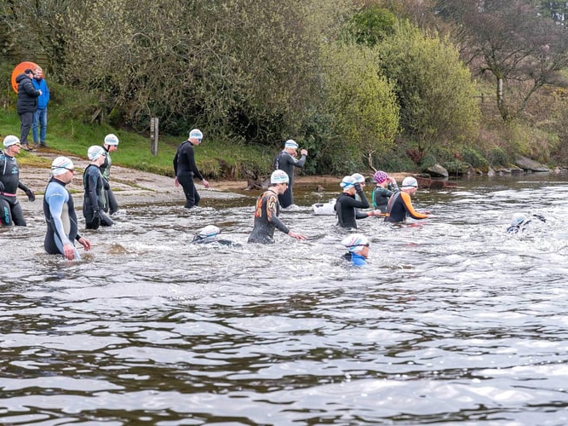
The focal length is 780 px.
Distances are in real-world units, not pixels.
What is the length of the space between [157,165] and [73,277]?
20979 mm

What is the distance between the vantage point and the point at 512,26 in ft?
206

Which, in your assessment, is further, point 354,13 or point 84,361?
point 354,13

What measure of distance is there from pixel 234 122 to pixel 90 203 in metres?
21.8

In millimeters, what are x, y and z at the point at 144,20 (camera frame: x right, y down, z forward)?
(-5858, -8091, 32996)

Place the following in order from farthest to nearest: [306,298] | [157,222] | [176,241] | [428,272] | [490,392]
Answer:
[157,222] → [176,241] → [428,272] → [306,298] → [490,392]

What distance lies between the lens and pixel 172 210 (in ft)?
75.5

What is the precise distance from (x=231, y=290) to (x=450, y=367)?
436cm

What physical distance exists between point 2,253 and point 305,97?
24911mm

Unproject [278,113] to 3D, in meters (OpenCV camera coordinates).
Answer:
(-0.28, -4.68, 37.01)

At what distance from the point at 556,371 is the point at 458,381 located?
102 cm

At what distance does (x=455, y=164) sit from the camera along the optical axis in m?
47.9

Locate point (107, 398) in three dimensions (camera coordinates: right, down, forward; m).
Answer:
(-1.46, 1.54, 6.53)

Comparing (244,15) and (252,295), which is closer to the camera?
(252,295)

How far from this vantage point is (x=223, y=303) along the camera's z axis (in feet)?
33.5

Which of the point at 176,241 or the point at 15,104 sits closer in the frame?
the point at 176,241

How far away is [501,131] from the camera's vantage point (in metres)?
57.9

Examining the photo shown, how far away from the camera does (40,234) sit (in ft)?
54.2

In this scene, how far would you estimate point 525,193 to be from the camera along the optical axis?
32.3m

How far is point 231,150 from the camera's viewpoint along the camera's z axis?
37.1 metres

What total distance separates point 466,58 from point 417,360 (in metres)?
59.8

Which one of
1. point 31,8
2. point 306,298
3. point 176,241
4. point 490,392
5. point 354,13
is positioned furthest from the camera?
point 354,13

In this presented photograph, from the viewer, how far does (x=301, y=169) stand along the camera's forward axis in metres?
39.7
